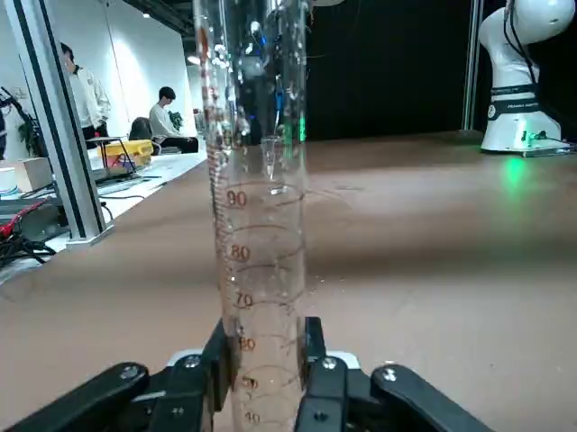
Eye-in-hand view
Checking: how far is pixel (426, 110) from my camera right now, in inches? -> About 65.0 in
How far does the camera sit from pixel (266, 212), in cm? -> About 10.3 cm
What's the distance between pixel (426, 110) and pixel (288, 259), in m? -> About 1.757 m
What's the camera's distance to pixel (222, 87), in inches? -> About 3.7 in
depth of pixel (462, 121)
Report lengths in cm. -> About 166.2 cm
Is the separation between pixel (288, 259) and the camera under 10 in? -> Yes
